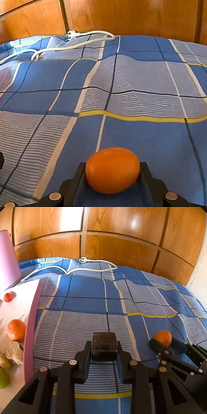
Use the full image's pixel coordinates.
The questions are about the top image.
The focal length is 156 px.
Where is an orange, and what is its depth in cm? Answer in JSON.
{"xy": [113, 170], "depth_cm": 9.7}
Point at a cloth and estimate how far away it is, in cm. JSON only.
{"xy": [191, 105], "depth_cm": 17.9}
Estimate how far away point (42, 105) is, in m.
0.203
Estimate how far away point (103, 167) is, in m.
0.099
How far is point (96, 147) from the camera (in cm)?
14.6
